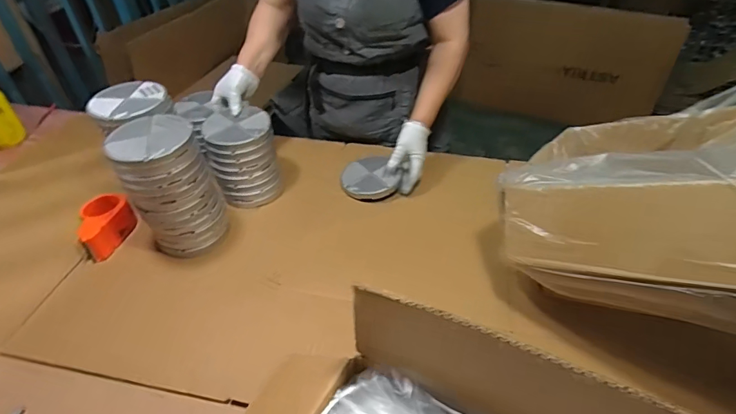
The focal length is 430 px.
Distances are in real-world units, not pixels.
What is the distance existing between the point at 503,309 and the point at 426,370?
35.1 centimetres

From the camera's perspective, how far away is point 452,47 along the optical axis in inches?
34.08

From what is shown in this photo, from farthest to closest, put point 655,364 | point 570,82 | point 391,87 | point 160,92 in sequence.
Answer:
point 570,82 → point 391,87 → point 160,92 → point 655,364

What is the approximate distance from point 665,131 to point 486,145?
1475mm

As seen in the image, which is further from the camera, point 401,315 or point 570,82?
point 570,82

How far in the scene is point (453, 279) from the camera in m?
0.758

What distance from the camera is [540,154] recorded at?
741 millimetres

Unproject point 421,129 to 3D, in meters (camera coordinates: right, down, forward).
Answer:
(0.109, -0.159, 0.883)

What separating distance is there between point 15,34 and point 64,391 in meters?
1.259

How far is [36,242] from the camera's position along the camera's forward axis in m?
0.896

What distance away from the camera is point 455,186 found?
0.912 m

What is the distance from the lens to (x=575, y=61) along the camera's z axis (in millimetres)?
1838

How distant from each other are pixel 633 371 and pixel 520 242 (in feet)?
0.882

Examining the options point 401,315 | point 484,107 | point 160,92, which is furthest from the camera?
point 484,107

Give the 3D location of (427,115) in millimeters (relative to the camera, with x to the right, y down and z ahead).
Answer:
(125, -191, 900)

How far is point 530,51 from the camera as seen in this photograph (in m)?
1.916

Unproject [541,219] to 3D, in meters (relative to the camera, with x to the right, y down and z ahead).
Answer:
(0.246, 0.018, 0.609)

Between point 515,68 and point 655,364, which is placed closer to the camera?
point 655,364

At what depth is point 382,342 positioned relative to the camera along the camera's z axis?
16.78 inches

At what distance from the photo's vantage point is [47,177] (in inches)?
37.69

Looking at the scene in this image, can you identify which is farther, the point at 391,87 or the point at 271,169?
the point at 391,87

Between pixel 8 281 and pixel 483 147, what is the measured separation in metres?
1.865

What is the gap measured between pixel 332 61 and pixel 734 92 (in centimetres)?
70.2
